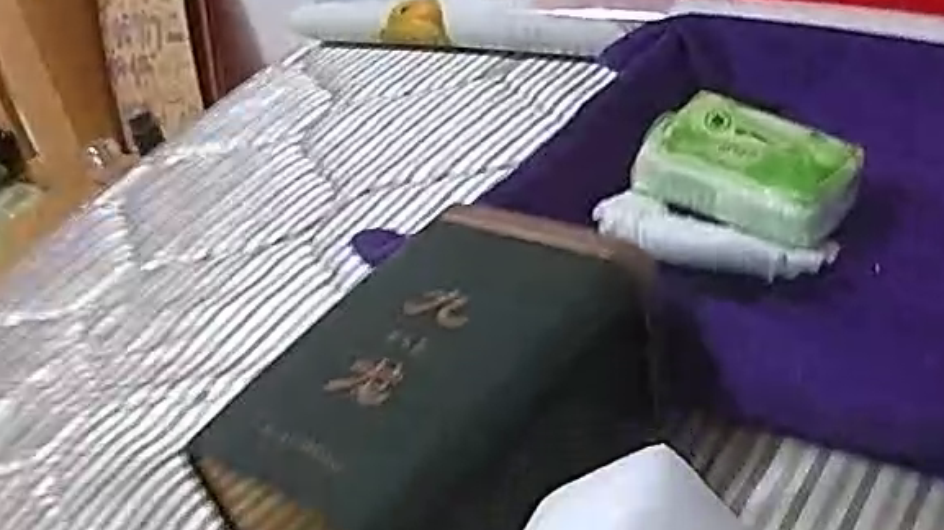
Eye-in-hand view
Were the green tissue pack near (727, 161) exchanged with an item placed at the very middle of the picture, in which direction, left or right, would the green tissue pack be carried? left
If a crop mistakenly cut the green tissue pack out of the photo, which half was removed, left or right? right
